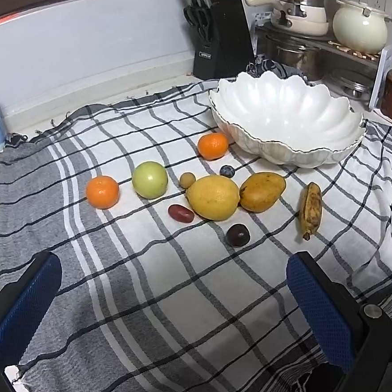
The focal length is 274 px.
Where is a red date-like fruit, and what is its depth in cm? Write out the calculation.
Location: (180, 213)
Edge pixels: (168, 207), (193, 220)
Apparent size = sqrt((193 - 168)**2 + (220 - 207)**2) = 28 px
Physical size ~ 3.4 cm
Depth = focal length * physical size / apparent size = 274 * 3.4 / 28 = 33.3 cm
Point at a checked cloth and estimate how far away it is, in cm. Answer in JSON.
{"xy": [133, 318], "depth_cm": 24.6}
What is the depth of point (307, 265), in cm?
9.0
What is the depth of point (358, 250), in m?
0.281
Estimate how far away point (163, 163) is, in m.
0.433
